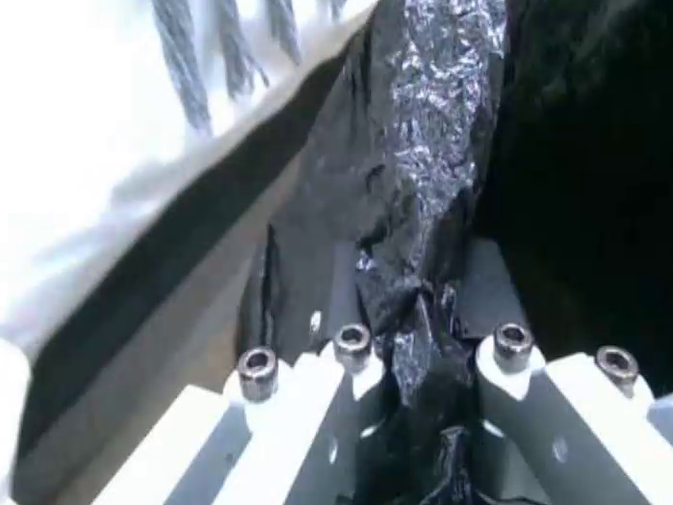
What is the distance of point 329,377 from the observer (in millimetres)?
90

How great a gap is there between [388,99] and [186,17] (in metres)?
0.196

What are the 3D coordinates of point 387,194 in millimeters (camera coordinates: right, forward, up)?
(13, 117, 11)

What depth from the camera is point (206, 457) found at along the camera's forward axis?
85 millimetres

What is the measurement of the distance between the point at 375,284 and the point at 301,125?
15.85 inches

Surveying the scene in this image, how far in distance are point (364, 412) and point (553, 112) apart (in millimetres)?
117

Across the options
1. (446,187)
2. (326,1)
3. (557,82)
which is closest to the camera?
(446,187)

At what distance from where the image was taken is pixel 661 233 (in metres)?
0.191

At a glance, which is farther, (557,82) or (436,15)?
(557,82)

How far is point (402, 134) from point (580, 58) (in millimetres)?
80

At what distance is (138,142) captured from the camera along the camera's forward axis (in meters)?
0.279

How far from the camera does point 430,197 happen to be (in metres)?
0.112

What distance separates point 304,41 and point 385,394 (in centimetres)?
30.7

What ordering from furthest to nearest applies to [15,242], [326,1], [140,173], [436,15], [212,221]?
[212,221] > [326,1] > [140,173] > [15,242] > [436,15]

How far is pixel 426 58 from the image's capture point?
129 millimetres

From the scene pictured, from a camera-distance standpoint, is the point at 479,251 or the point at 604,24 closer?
the point at 479,251

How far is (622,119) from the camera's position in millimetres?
170

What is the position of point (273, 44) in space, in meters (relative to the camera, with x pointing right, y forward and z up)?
(-0.046, 0.344, 0.114)

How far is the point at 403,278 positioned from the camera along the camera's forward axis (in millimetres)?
107

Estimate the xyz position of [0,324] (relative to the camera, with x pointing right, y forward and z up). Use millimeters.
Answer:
(-175, 258, -28)

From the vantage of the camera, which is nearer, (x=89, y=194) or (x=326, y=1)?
(x=89, y=194)

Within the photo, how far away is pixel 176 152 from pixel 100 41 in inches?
2.74

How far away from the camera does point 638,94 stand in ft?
0.543
